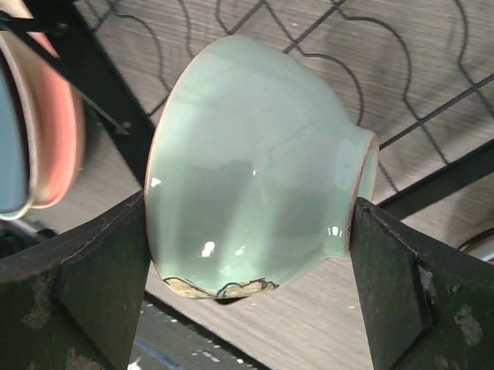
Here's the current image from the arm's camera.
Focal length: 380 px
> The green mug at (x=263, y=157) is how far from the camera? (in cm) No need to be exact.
Maybe 13 centimetres.
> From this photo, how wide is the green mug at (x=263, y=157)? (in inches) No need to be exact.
Just about 3 inches.
